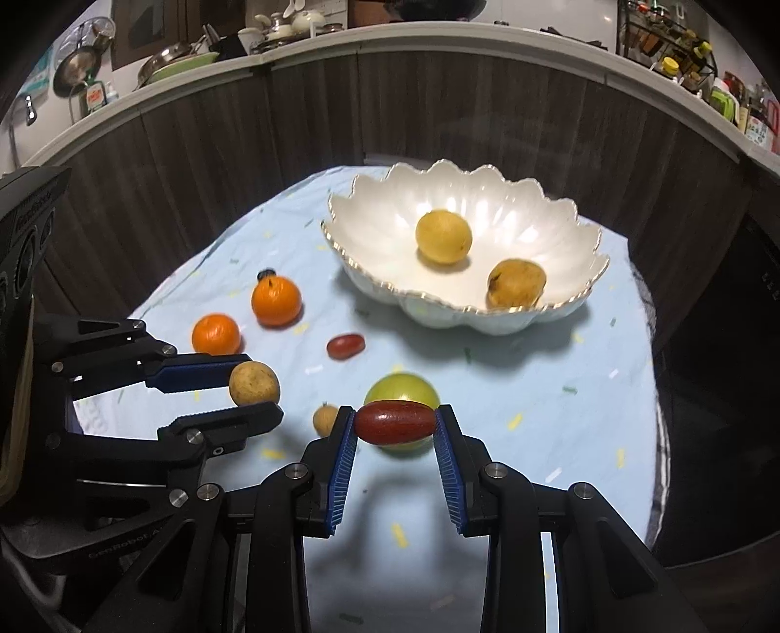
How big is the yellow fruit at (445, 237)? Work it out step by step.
Real size ≈ 5.5 cm
Edge pixels: (415, 237), (472, 237)
Apparent size = 472 - 415 = 57 px
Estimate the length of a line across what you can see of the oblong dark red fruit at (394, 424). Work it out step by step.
Real size ≈ 1.7 cm
Edge pixels: (394, 400), (394, 444)
Apparent size = 444 - 400 = 44 px
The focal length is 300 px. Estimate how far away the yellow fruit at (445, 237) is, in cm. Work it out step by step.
Distance from the camera = focal length * real size / apparent size = 300 * 5.5 / 57 = 28.9 cm
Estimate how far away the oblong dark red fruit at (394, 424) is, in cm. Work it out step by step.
Distance from the camera = focal length * real size / apparent size = 300 * 1.7 / 44 = 11.6 cm
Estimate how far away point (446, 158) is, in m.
0.641
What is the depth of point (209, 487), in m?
0.064
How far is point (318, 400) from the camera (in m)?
0.209
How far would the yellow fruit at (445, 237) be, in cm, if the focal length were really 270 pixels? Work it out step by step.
Distance from the camera = focal length * real size / apparent size = 270 * 5.5 / 57 = 26.1 cm
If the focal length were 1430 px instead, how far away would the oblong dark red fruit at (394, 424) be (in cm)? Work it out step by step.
Distance from the camera = focal length * real size / apparent size = 1430 * 1.7 / 44 = 55.2 cm
